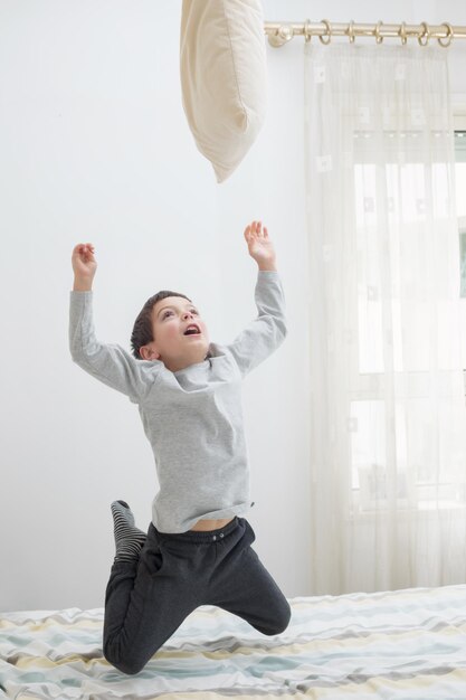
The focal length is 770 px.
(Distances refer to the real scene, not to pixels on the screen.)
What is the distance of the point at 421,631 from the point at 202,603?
1.74 feet

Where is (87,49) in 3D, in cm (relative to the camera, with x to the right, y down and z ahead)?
(-49, -101, 262)

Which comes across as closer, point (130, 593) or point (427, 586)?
point (130, 593)

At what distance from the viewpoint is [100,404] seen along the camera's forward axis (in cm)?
261

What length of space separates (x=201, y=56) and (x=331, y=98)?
1371 millimetres

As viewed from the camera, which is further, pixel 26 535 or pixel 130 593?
pixel 26 535

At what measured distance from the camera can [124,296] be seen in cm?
262

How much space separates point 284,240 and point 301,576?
3.85ft

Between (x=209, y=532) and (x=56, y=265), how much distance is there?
1.22 metres

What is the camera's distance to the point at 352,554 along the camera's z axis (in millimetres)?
2650

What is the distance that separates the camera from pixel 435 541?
8.70ft

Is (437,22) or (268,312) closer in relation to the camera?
(268,312)

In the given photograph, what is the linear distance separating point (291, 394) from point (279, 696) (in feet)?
4.29

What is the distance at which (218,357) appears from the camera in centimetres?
190

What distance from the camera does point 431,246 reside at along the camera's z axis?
2.67m

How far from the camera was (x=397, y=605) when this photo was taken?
1998 mm

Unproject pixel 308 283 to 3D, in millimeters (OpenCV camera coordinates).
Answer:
(261, -229, 2662)

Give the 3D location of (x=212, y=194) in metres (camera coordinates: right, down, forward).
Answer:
(-0.07, -0.54, 2.67)

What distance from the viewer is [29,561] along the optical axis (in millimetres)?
2568

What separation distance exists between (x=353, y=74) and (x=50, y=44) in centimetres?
103

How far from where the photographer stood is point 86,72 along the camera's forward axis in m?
2.62
